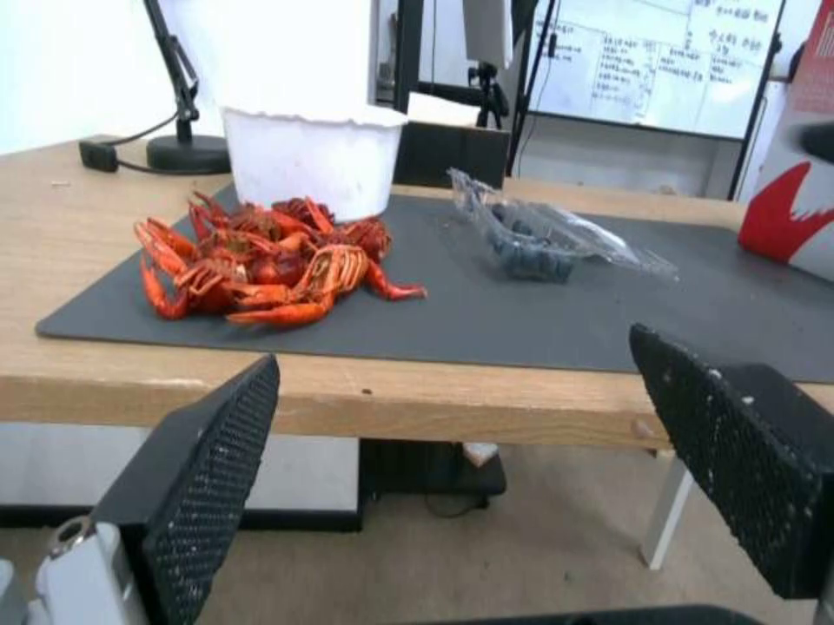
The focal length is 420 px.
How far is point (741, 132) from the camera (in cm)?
260.7
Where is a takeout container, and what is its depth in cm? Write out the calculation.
Pixel: (334, 157)
Opposite edges: (229, 153), (394, 167)
Size in pixels = sqrt((394 - 229)**2 + (167 - 153)**2) = 166 px
Real size ~ 18.6 cm
Distance = focal length * real size / size in pixels = 420 * 18.6 / 166 = 47.1 cm
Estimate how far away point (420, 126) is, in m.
0.68
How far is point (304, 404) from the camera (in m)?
0.24
